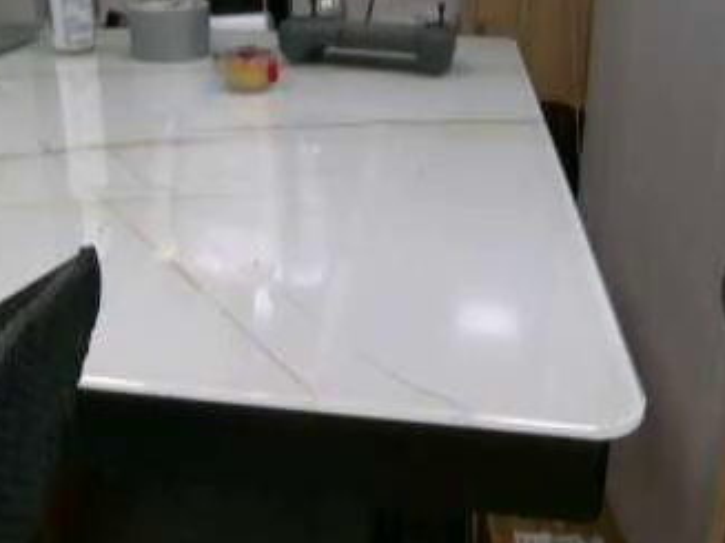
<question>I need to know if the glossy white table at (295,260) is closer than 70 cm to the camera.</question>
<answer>Yes.</answer>
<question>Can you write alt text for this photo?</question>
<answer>A shiny, pale tabletop with thin veins and a rounded corner, with a few items at its far end.</answer>
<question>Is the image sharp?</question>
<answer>No, it looks soft and blurry, with little fine detail.</answer>
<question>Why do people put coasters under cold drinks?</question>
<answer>Coasters catch condensation so it doesn't leave water rings on the furniture.</answer>
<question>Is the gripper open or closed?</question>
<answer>I can't tell, because no pair of gripper fingers is clearly visible in the photo.</answer>
